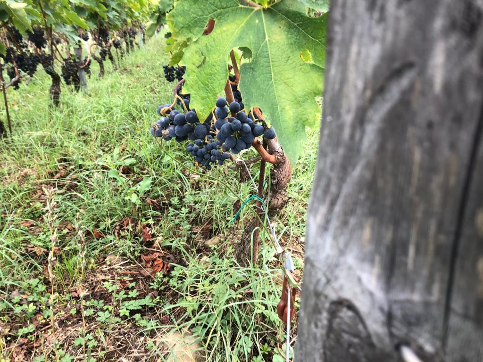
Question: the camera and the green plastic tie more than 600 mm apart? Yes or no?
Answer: Yes

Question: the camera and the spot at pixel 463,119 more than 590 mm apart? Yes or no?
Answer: No

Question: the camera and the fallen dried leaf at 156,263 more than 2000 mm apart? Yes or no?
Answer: No

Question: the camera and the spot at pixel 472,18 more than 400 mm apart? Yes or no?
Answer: No

